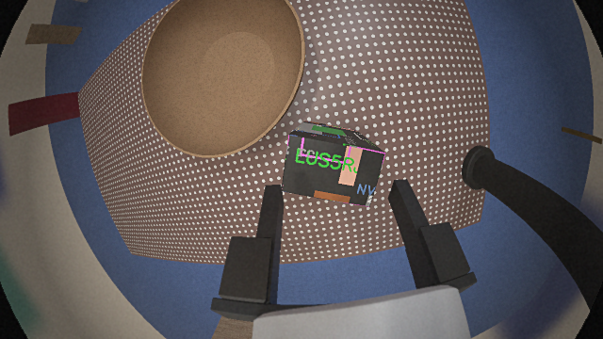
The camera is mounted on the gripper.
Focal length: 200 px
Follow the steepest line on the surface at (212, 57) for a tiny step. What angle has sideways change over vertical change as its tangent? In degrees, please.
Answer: 90
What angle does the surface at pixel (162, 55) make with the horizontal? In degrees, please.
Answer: 74
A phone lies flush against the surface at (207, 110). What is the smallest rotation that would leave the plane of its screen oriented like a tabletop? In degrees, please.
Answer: 36
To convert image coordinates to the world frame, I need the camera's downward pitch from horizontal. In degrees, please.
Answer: 71
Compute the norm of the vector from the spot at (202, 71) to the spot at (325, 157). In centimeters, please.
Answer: 29.2
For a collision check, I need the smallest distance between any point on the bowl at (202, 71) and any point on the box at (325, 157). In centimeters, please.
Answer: 2.2
